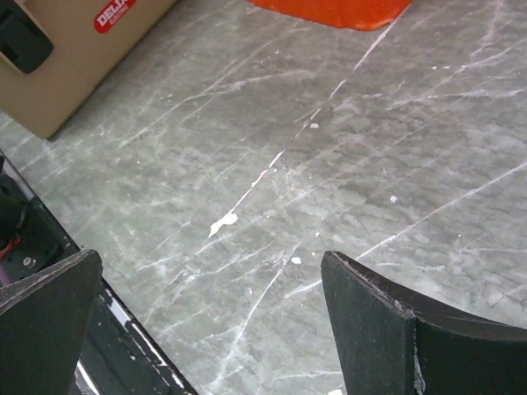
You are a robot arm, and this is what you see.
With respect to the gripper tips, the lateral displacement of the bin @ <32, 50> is 225 millimetres to the left.
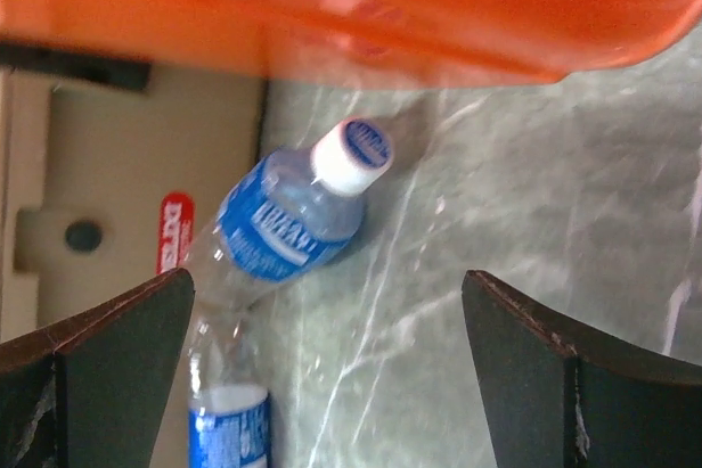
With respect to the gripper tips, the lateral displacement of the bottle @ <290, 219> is 23 millimetres to the left.
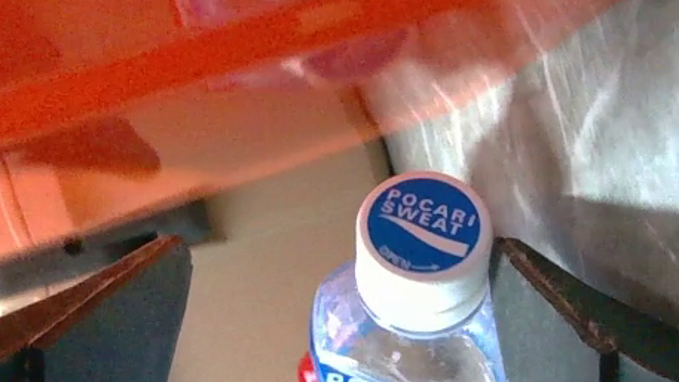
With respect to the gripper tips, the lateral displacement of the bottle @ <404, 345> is 15 millimetres to the right.
